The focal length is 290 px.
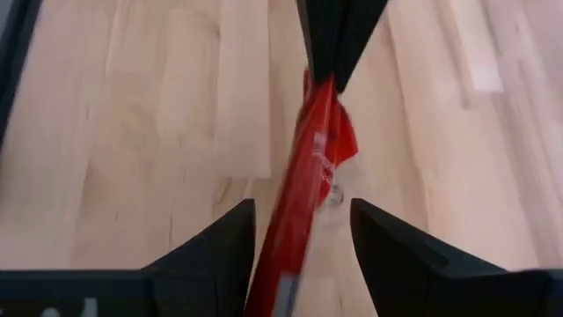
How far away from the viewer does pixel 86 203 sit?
20.3 cm

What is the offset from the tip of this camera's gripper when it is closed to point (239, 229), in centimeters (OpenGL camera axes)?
(-2.2, 0.0, 3.2)

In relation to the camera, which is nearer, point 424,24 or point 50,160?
point 50,160

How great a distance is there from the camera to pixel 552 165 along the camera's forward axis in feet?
1.006

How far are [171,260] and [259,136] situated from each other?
0.620 feet

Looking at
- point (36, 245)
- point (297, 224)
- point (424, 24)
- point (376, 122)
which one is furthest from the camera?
point (424, 24)

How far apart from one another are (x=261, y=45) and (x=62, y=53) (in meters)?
0.171

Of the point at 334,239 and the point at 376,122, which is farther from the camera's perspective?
the point at 376,122

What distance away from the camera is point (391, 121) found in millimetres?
280

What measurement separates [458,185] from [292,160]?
24.8 cm

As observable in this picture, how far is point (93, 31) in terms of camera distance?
0.249m

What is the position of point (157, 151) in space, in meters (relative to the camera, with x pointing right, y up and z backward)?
(-0.096, 0.006, -0.224)

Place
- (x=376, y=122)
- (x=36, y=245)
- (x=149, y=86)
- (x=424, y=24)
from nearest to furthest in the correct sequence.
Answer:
(x=36, y=245)
(x=149, y=86)
(x=376, y=122)
(x=424, y=24)

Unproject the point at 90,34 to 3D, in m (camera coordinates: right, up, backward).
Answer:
(-0.166, 0.109, -0.247)

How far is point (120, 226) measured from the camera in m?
0.203

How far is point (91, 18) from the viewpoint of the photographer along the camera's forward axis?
0.253 m

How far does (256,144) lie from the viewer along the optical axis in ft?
0.794

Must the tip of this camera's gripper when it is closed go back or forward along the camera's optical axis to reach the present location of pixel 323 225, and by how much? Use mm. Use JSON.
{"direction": "forward", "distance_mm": 124}

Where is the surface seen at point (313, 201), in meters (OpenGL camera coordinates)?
(0.010, -0.013, -0.088)

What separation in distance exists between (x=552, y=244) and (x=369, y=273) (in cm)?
30.4

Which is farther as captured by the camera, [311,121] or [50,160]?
[50,160]

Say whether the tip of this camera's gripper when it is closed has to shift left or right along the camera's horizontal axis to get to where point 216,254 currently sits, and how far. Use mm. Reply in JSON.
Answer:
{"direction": "left", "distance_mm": 25}

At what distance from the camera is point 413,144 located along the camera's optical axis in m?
0.277

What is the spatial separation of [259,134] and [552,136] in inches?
13.18

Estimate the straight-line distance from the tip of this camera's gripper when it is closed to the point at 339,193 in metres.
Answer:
0.141

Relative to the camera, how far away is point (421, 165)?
272mm

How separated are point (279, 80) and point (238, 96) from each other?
0.042 m
